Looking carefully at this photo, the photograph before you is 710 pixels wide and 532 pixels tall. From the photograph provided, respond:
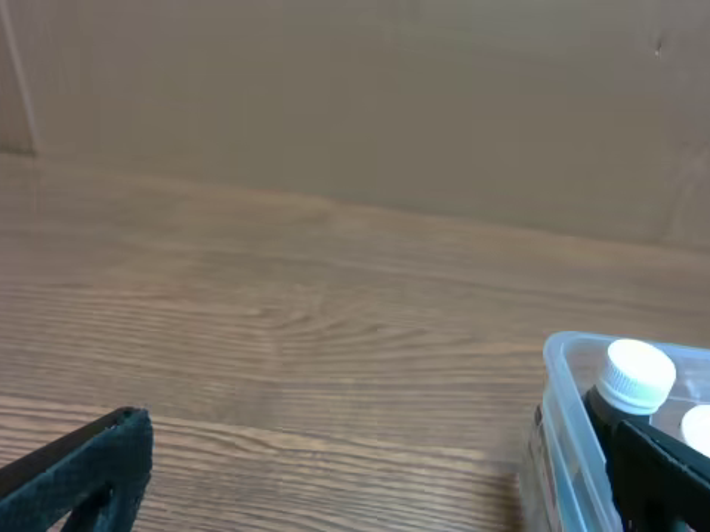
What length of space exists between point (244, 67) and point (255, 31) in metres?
0.039

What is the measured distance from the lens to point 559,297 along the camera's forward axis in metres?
0.472

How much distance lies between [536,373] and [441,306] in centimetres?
10.3

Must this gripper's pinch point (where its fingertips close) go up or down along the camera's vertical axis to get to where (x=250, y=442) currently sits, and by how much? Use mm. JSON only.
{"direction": "down", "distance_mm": 71}

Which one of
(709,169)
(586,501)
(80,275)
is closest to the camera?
(586,501)

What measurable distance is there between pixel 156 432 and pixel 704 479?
0.941 ft

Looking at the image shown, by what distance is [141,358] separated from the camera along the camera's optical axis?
1.115 ft

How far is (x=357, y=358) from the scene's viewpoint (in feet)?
1.195

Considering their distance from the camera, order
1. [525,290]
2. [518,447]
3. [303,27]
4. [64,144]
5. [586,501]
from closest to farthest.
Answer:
[586,501] → [518,447] → [525,290] → [303,27] → [64,144]

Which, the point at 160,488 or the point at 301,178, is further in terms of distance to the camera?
the point at 301,178

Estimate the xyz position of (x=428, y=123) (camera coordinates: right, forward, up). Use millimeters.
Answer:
(86, 555, 166)

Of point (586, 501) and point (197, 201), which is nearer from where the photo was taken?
point (586, 501)

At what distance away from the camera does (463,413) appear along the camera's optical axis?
1.073ft

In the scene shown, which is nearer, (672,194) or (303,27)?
(303,27)

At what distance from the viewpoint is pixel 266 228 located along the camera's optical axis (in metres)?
0.527

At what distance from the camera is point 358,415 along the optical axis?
1.034ft

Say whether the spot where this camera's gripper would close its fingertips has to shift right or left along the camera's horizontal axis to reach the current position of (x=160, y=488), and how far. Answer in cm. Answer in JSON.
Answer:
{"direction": "left", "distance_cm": 10.7}

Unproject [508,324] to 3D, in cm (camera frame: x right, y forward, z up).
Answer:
(13.7, 42.1, -5.2)

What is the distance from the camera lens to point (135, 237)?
48.0 centimetres

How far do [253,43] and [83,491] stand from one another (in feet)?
1.746

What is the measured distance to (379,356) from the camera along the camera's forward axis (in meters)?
0.368

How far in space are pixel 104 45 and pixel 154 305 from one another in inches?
13.09

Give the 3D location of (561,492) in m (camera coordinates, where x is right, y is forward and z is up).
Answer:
(0.089, 0.201, -0.098)

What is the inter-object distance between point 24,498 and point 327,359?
11.71 inches

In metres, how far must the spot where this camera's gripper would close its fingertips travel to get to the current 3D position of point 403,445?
0.220

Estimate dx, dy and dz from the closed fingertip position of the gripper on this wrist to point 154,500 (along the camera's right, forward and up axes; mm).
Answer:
(-108, 158, -88)

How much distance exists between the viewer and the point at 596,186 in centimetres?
57.8
